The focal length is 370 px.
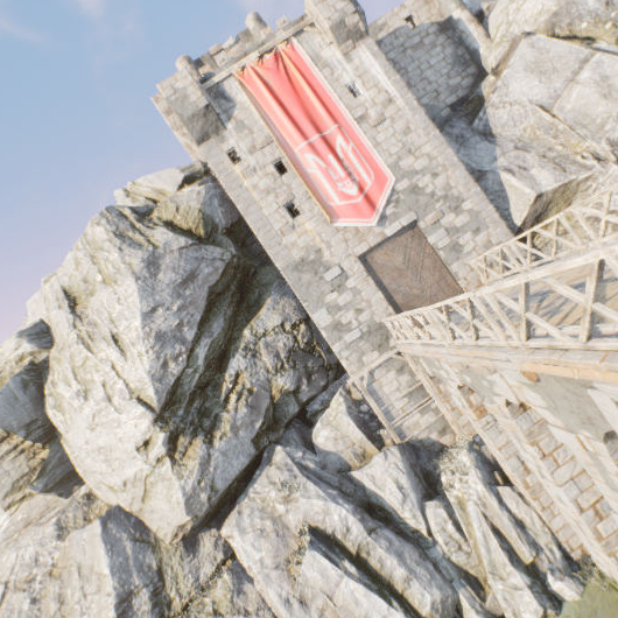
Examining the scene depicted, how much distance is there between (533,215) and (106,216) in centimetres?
1909

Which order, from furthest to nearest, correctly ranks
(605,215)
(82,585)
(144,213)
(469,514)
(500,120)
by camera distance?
(144,213), (500,120), (82,585), (469,514), (605,215)

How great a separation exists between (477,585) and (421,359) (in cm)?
745

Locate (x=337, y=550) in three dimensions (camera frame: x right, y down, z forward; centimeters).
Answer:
(98, 821, 1256)

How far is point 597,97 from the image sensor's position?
14889mm

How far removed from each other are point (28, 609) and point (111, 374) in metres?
9.54

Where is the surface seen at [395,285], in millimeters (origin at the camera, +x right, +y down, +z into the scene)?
(3711, -1012, 15757)

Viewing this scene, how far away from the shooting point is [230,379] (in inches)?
618

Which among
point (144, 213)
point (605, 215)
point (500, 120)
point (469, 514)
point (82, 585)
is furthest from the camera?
point (144, 213)

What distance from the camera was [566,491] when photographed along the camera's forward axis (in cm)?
841

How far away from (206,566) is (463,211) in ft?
57.4

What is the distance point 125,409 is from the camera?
49.4 ft

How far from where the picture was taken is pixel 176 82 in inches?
632

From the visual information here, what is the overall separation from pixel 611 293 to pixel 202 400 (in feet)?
45.8

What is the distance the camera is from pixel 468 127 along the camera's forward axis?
1845 centimetres

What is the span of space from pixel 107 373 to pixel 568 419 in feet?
52.9

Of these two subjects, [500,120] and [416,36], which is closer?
[500,120]

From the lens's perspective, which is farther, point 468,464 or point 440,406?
point 440,406

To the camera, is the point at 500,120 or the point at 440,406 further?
the point at 500,120

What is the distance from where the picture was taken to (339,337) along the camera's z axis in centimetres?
1544

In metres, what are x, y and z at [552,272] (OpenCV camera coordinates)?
(2.63, -0.40, 3.95)

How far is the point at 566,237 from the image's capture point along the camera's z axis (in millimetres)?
15496

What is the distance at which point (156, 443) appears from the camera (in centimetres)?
1435
